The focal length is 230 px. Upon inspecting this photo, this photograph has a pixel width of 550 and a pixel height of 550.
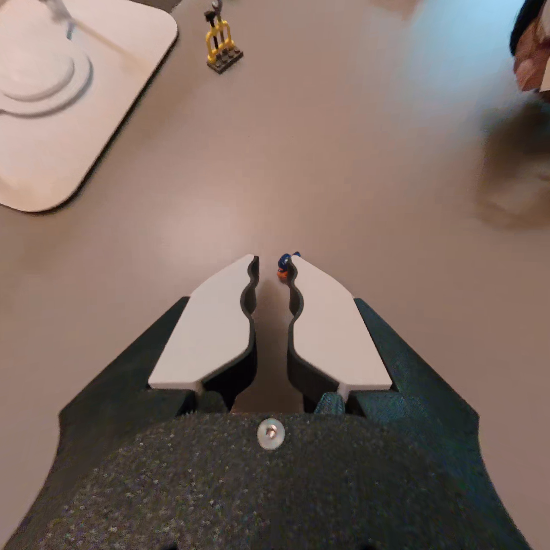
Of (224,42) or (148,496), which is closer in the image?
(148,496)

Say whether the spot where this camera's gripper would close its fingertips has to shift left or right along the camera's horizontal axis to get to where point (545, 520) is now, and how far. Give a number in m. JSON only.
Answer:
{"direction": "right", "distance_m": 0.156}

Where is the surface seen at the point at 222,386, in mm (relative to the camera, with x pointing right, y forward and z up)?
(-15, 67, -32)

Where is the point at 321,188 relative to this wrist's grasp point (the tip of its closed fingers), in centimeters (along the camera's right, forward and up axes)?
(3.8, 3.9, 6.0)

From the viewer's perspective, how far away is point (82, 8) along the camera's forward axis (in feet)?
0.73

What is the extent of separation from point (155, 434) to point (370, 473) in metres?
0.04

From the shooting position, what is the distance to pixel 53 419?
14.0 centimetres

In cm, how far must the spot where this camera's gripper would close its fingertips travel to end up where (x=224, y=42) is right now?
21.1

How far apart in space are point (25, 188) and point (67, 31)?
0.525 ft

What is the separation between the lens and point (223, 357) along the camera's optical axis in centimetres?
6.9

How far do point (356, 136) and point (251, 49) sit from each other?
0.13 m

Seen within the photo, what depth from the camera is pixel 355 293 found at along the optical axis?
163 millimetres

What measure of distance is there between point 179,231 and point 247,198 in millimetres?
57

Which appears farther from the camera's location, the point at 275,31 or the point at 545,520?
the point at 275,31

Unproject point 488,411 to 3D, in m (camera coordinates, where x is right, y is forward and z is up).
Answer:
(0.135, 0.145, -0.086)

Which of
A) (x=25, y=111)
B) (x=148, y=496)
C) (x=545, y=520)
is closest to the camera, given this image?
(x=148, y=496)

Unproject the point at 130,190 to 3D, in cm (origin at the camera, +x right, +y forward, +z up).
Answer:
(-11.2, 17.9, 6.6)

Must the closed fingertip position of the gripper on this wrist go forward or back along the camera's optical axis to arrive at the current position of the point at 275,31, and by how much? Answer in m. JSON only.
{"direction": "forward", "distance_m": 0.079}

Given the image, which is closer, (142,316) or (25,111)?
(142,316)

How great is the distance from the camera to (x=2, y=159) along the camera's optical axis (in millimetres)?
179

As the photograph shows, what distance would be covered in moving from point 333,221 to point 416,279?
73 millimetres

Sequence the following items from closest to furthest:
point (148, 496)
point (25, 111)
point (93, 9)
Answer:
1. point (148, 496)
2. point (25, 111)
3. point (93, 9)

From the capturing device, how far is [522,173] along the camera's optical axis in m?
0.19

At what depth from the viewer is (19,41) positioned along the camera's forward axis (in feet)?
0.68

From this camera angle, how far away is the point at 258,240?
171 millimetres

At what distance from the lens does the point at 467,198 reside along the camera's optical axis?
7.15 inches

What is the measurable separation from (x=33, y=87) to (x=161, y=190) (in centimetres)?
13.6
